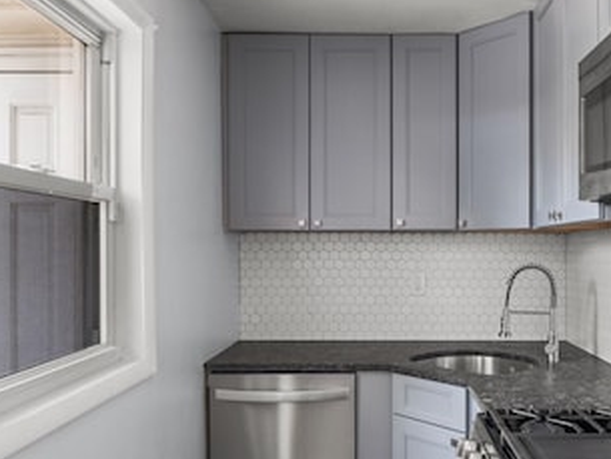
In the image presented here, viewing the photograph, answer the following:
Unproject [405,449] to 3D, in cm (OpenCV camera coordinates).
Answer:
(41, 90, 276)

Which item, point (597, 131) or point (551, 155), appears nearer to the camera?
point (597, 131)

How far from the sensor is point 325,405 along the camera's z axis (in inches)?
113

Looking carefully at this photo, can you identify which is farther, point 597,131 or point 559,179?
point 559,179

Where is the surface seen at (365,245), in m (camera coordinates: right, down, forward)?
(0.31, 0.08, 3.40)

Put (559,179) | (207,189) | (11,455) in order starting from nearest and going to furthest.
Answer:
(11,455)
(559,179)
(207,189)

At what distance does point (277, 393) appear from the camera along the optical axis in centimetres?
286

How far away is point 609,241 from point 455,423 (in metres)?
0.95

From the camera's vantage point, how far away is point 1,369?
63.6 inches

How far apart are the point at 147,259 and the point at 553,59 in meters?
1.57

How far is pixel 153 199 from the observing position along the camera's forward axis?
2278 mm

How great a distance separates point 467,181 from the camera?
3055 mm

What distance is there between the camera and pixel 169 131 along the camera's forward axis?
2.48 meters

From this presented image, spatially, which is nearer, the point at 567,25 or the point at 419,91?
the point at 567,25

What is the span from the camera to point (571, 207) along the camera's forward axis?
2177 millimetres

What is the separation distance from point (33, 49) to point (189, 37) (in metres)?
0.98

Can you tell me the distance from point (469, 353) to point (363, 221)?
79cm

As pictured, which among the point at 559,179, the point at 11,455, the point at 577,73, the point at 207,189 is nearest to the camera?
the point at 11,455

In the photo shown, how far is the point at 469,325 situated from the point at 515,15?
4.86 ft

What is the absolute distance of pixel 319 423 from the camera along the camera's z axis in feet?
9.41

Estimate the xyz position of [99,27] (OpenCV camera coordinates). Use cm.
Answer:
(-60, -60, 213)

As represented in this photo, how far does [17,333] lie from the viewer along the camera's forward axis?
66.7 inches

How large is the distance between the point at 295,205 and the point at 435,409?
1153 millimetres
